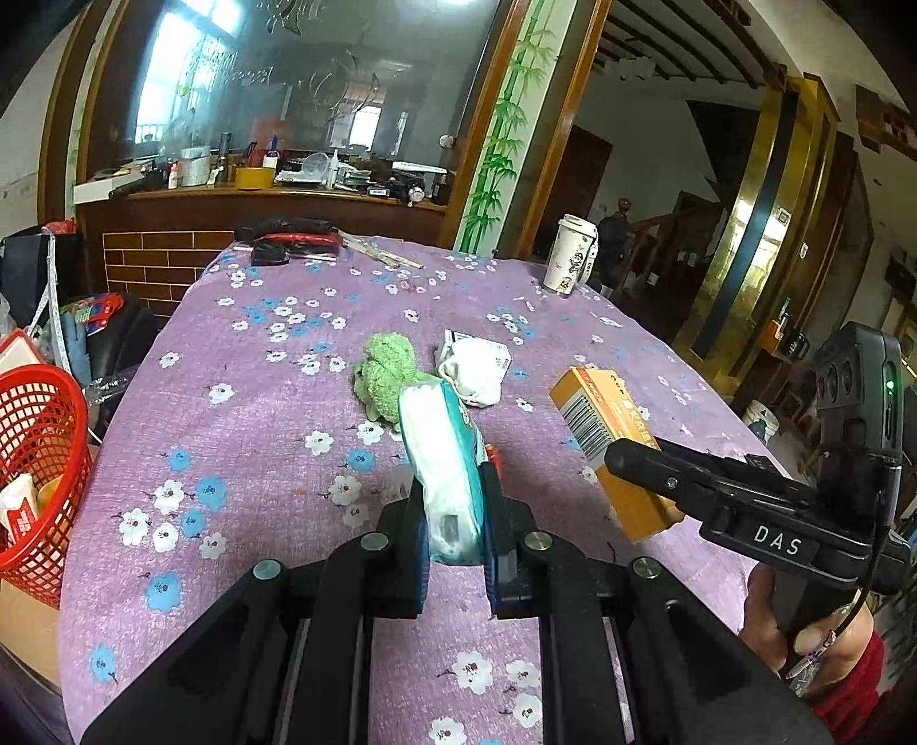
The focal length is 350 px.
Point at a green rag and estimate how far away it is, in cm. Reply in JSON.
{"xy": [387, 370], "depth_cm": 26.8}
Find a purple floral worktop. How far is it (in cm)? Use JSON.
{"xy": [258, 413], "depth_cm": 25.7}
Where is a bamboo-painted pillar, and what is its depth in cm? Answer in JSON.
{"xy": [505, 125], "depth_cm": 89.8}
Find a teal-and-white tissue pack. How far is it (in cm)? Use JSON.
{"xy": [445, 459], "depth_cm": 10.4}
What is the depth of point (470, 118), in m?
0.775
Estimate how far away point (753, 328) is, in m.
1.532
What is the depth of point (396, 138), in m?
0.853
